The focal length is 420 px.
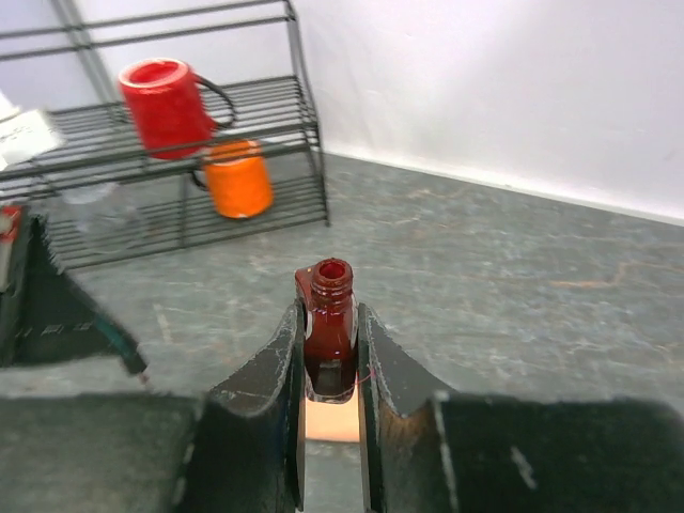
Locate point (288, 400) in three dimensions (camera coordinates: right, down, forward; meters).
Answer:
(-0.011, 0.031, 0.089)

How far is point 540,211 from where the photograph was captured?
2.008 ft

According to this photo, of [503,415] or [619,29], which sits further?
[619,29]

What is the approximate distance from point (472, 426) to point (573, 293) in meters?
0.548

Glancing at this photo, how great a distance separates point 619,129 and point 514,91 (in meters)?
0.148

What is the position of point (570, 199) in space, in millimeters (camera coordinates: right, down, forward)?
(352, -89, 634)

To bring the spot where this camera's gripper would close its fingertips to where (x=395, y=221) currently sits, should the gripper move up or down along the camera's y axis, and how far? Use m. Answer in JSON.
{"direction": "up", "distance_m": 0.072}

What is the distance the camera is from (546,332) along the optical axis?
1.572ft

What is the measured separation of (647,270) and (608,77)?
251mm

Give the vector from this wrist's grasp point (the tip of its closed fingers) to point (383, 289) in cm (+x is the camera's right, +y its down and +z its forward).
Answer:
(5.7, 2.0, 38.2)

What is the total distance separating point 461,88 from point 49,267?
21.66 inches

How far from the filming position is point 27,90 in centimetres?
71.6

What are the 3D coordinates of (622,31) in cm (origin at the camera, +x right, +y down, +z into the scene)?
(33.1, -26.4, 48.4)

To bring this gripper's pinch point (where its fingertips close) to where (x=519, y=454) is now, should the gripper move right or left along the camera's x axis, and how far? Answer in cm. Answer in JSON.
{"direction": "right", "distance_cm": 1.8}

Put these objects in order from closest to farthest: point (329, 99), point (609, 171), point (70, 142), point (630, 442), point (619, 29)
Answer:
point (630, 442) < point (619, 29) < point (609, 171) < point (329, 99) < point (70, 142)

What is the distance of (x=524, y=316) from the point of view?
495 millimetres

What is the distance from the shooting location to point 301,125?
477 mm

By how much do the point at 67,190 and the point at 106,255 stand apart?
0.329 ft

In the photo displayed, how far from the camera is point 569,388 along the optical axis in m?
0.435

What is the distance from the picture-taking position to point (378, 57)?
610 mm

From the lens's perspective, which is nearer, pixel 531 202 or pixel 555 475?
pixel 555 475

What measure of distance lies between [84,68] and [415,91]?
639mm

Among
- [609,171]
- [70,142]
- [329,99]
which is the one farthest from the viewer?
[70,142]

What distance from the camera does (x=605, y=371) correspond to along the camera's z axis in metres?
0.446

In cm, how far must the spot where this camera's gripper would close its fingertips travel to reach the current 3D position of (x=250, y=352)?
35.7

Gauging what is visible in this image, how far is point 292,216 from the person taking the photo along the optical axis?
2.044 ft

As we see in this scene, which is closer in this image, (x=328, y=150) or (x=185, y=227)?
(x=185, y=227)
